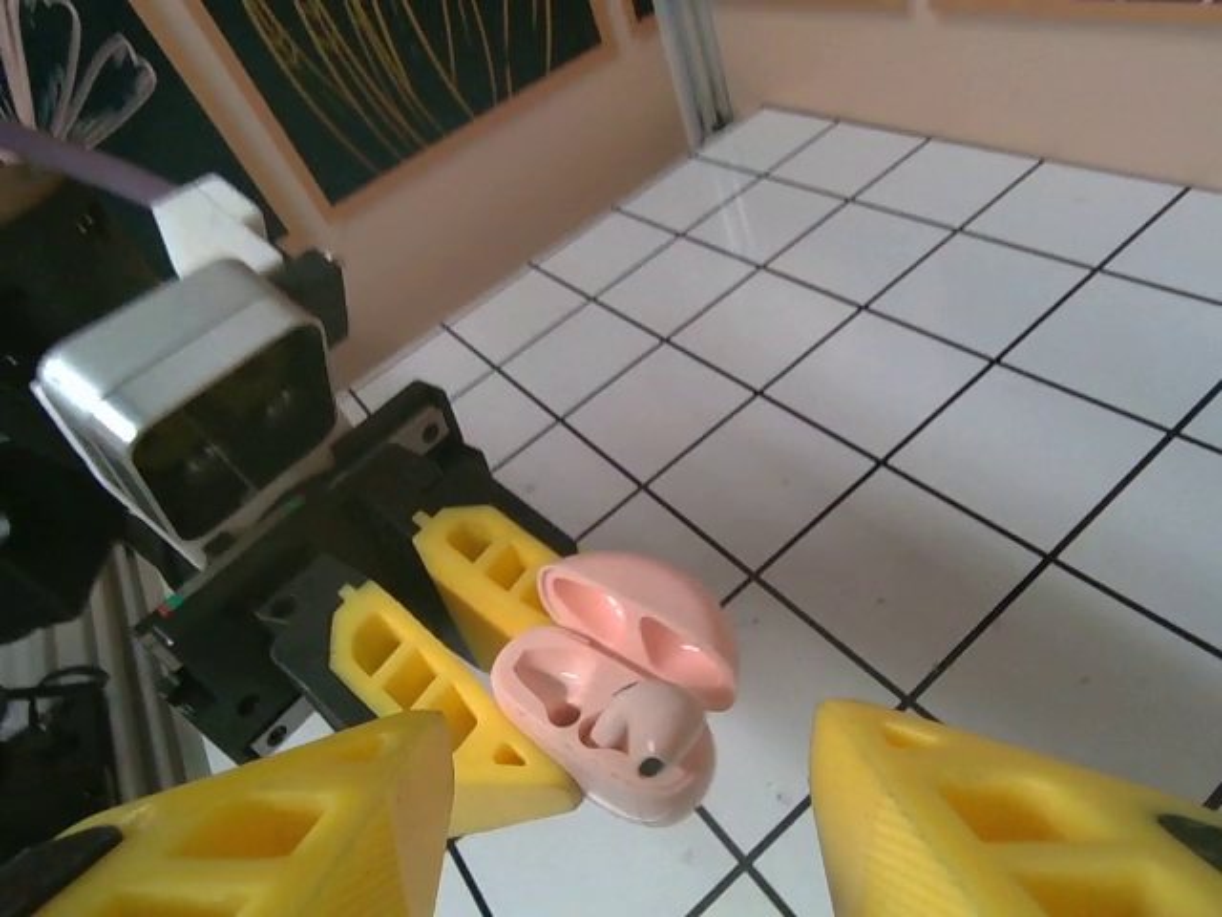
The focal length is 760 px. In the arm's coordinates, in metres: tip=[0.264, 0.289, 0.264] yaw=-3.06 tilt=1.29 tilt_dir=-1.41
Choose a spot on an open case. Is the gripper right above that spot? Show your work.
Open case: at (606, 692)
Where the gripper would land: below the image
Error right in the image ≈ -0.016 m
Error up in the image ≈ 0.032 m
Image right, in the arm's axes = (cos(yaw), sin(yaw)) = (cos(-3.06), sin(-3.06)) = (-0.997, -0.082)
Image up, in the arm's axes = (-sin(yaw), cos(yaw)) = (0.082, -0.997)
Move = error right × image right + error up × image up = -0.016 × (-0.997, -0.082) + 0.032 × (0.082, -0.997) = (0.019, -0.031) m
Target = tip + move = (0.264, 0.289) + (0.019, -0.031) = (0.283, 0.258) m
Length of the move = √(0.019² + (-0.031)²) = 0.036 m
Lined up (within 0.02 m)? 0.036 ≥ 0.02, so no
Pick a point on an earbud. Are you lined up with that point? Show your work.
Earbud: at (640, 730)
Where the gripper would land: below the image
Error right in the image ≈ -0.007 m
Error up in the image ≈ 0.019 m
Image right, in the arm's axes = (cos(yaw), sin(yaw)) = (cos(-3.06), sin(-3.06)) = (-0.997, -0.082)
Image up, in the arm's axes = (-sin(yaw), cos(yaw)) = (0.082, -0.997)
Move = error right × image right + error up × image up = -0.007 × (-0.997, -0.082) + 0.019 × (0.082, -0.997) = (0.009, -0.018) m
Target = tip + move = (0.264, 0.289) + (0.009, -0.018) = (0.273, 0.271) m
Length of the move = √(0.009² + (-0.018)²) = 0.02012 m
Lined up (within 0.02 m)? 0.02012 ≥ 0.02, so no
